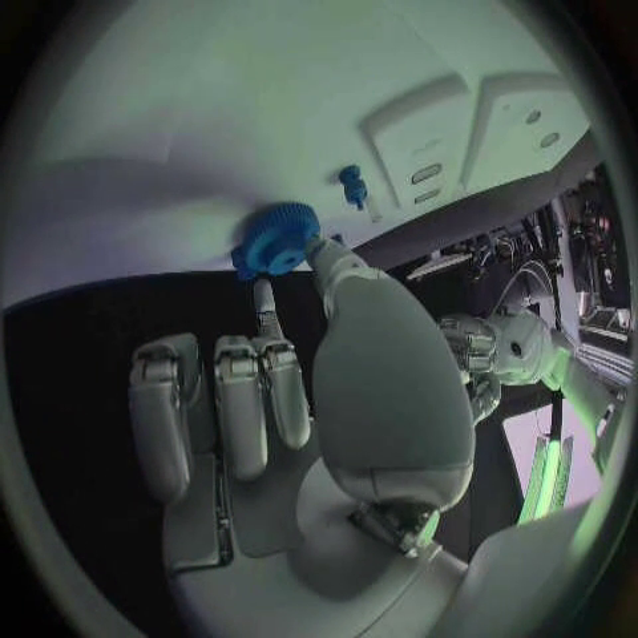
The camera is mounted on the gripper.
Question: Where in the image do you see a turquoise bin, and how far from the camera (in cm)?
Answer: turquoise bin not visible

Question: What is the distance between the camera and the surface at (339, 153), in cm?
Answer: 8.0 centimeters

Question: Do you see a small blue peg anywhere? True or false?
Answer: true

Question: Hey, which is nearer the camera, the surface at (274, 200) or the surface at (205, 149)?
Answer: the surface at (205, 149)

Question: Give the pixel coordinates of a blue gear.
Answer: (275, 239)

